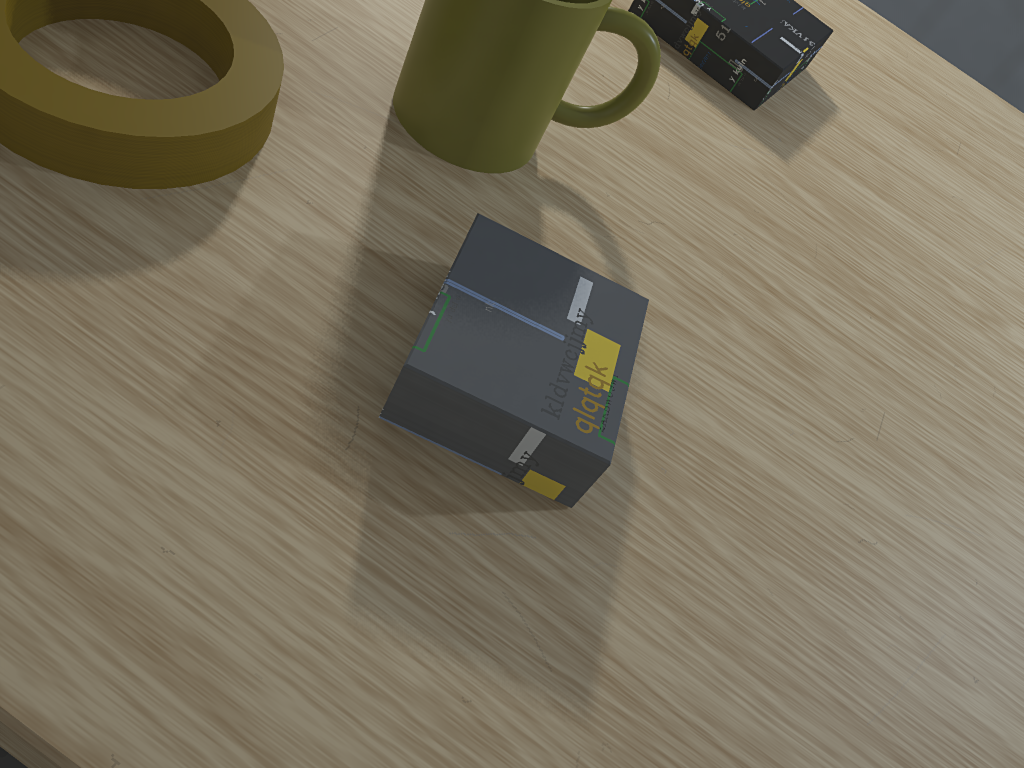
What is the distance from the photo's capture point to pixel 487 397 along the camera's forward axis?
10.91 inches

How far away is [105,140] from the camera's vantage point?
0.963ft

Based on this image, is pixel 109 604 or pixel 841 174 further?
pixel 841 174

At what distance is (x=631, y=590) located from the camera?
0.963ft

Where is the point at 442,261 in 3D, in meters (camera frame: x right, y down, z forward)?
(-0.027, -0.048, 0.350)

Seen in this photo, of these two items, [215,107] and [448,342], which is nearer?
[448,342]

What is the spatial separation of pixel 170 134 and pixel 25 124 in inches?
1.76

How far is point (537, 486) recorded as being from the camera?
299 mm

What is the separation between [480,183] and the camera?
15.22 inches

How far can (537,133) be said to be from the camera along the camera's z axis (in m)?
0.389

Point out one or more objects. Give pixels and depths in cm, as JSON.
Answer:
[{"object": "mug", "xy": [509, 76], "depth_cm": 35.3}]

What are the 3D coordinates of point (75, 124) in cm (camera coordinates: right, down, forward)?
(-14.1, -8.4, 28.8)

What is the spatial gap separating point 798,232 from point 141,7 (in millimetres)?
323

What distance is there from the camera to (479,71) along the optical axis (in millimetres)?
352

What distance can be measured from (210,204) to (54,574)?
14.7 cm

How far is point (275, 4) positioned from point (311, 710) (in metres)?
0.315

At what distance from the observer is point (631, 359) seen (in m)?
0.312

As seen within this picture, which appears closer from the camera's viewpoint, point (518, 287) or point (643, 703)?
point (643, 703)
